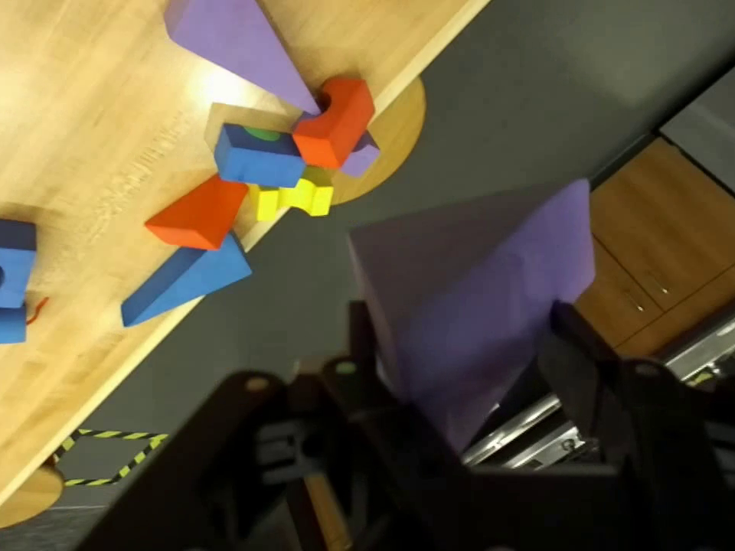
Please compare the purple wedge-shaped block at pixel <476, 284> and the purple wedge at pixel <246, 53> and say which is nearer to the camera. Reply in plain English. Weighing the purple wedge-shaped block at pixel <476, 284> against the purple wedge at pixel <246, 53> for camera distance, the nearer is the purple wedge-shaped block.
Is pixel <648, 107> more distant from the camera than 1 meter? Answer yes or no. Yes
Quick one: depth of pixel <620, 309>? (in m) Roughly is fine. Reply in plain English. The camera sees pixel <620, 309> at a depth of 2.3 meters.
